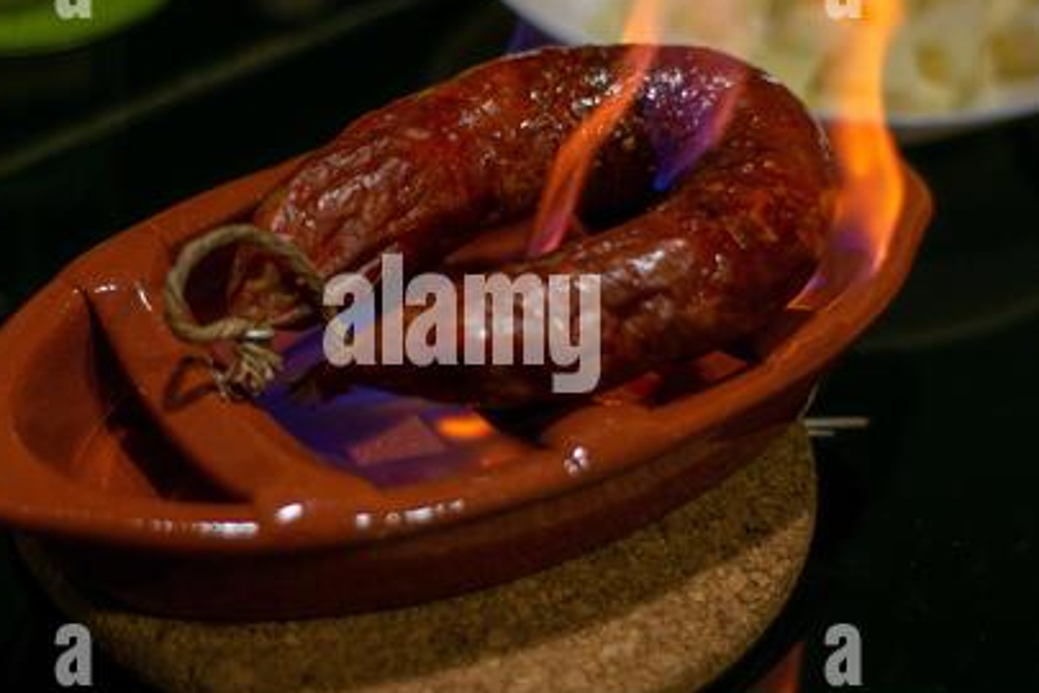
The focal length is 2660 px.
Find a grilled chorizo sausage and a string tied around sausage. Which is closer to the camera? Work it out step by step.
Grilled chorizo sausage: at (652, 180), depth ≈ 65.3 cm
String tied around sausage: at (237, 327), depth ≈ 58.3 cm
Depths: 58.3 < 65.3
Closer to the camera: string tied around sausage
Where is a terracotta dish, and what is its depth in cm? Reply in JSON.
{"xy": [373, 491], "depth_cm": 56.6}
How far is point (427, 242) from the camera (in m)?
0.622
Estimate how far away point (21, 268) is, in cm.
75.1
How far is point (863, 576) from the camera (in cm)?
66.6
